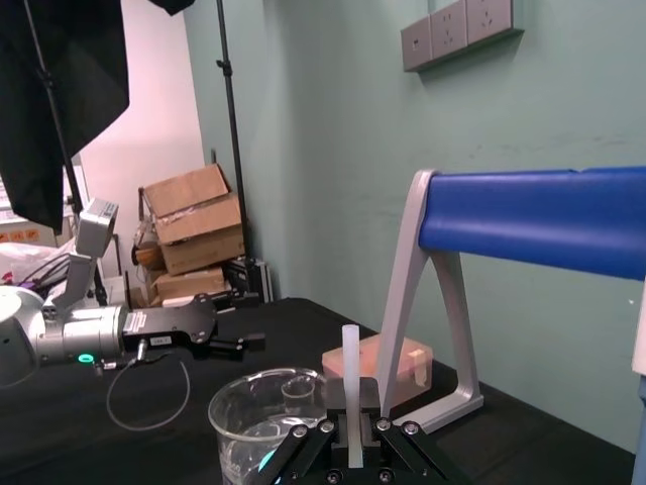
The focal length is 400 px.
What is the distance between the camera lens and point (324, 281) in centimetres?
141.1

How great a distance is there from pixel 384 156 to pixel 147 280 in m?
1.685

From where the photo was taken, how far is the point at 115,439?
0.445 meters

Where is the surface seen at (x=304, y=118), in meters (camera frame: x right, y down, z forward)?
(-0.076, -0.436, 1.329)

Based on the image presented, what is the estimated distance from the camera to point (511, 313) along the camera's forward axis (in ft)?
2.488

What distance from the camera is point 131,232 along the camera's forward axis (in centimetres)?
243.5

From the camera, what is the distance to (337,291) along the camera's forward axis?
4.386ft

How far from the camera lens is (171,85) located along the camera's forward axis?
2426 millimetres

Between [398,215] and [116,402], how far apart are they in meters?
0.724

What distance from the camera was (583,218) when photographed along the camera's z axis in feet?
0.843

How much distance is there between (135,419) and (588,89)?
77.1 centimetres

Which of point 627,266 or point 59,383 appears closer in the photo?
point 627,266

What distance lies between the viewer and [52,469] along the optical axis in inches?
15.97

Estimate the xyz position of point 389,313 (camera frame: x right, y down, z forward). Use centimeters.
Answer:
(6.0, 6.2, 38.2)

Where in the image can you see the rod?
(350, 377)

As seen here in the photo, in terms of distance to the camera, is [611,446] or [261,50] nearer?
[611,446]

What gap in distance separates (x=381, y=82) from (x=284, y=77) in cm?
55.2

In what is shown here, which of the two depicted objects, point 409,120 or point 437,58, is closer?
point 437,58
